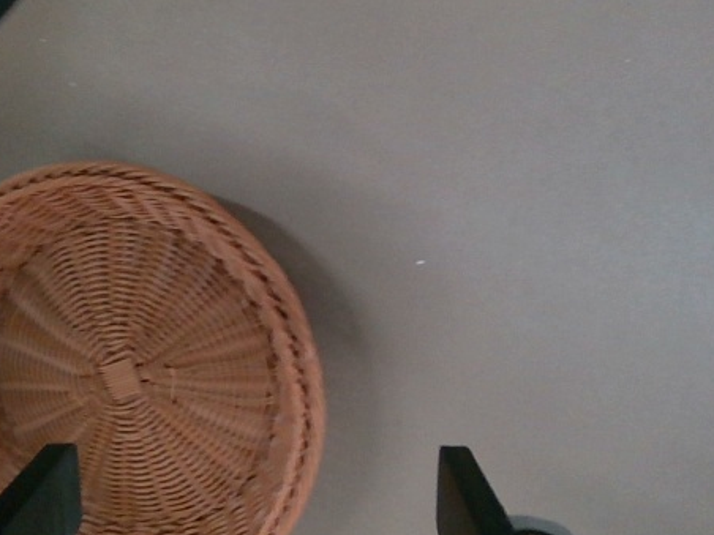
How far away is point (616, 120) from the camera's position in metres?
0.36

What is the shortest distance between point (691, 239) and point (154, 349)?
0.34 m

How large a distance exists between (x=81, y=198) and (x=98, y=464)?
0.19 m

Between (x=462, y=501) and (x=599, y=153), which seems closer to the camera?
(x=462, y=501)

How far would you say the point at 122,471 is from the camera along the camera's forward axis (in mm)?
419

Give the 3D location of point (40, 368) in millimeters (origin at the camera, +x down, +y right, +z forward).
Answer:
(72, -227, 421)

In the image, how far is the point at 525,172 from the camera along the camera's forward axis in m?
0.38

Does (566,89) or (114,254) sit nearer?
(566,89)

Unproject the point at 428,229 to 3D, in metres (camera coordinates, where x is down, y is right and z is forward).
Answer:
(-0.024, 0.044, 0.387)

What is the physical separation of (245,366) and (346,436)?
0.269 feet

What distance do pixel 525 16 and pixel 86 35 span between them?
0.29 metres

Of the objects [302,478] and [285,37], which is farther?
[285,37]

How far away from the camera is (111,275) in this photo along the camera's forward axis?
0.41 metres

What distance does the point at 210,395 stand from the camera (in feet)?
1.32

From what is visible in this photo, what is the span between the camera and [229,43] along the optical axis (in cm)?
39.0

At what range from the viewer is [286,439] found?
14.54 inches

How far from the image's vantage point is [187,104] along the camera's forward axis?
399 millimetres

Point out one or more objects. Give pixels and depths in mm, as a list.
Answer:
- basket (116, 376): 411 mm
